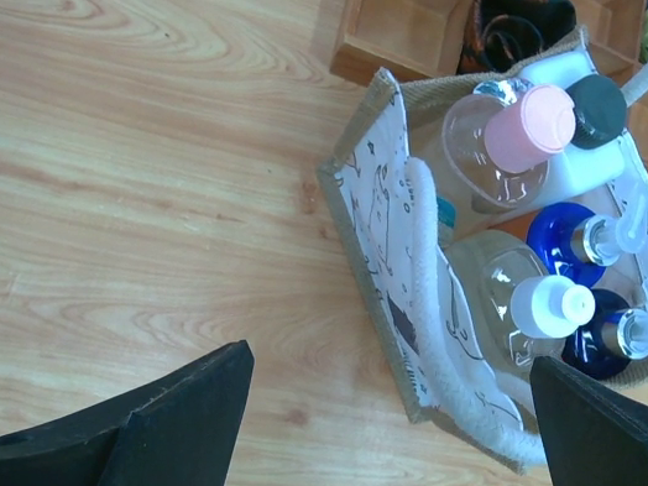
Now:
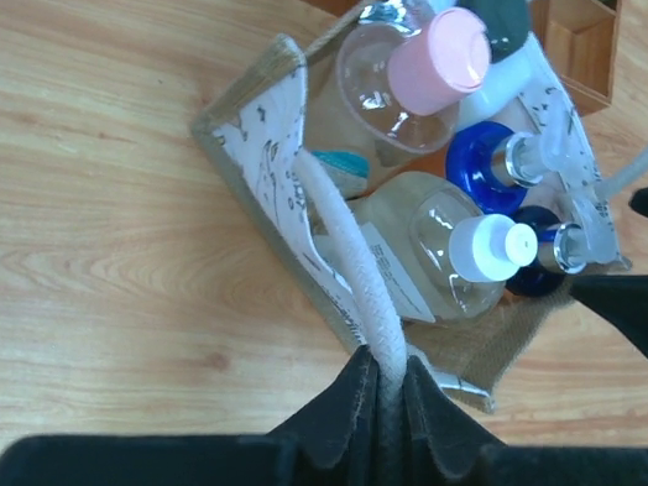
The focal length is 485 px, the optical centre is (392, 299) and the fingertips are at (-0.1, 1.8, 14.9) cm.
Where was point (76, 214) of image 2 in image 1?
[192, 282]
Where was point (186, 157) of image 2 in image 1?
[285, 234]
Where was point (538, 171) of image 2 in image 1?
[613, 251]
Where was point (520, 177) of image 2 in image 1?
[595, 255]
